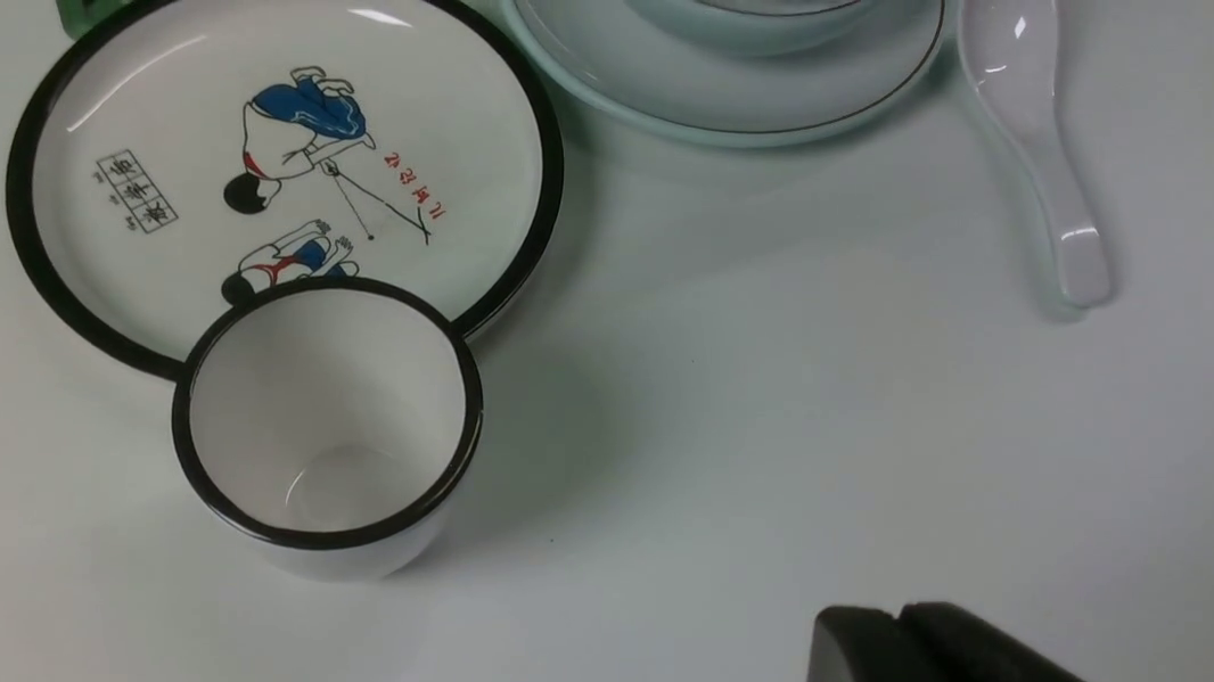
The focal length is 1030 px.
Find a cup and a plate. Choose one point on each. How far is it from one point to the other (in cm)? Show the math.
Cup: at (327, 396), depth ~ 30.5 cm
Plate: at (267, 144), depth ~ 38.0 cm
Difference in the image plane ~ 10.1 cm
Depth difference = 38.0 - 30.5 = 7.5 cm
Total distance = sqrt(difference in the image plane**2 + depth difference**2) = sqrt(10.1**2 + 7.5**2) = 12.6 cm
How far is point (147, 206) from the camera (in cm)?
36.4
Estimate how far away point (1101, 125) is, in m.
0.418
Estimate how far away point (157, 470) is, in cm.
32.8
